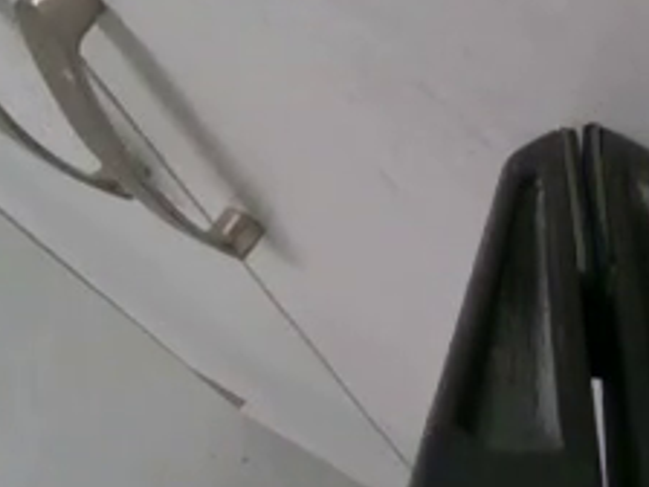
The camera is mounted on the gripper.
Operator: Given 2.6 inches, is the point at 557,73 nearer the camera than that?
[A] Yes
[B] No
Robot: [B]
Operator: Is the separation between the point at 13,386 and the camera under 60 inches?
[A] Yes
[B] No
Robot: [A]
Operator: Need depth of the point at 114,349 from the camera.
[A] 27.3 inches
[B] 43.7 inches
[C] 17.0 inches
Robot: [B]
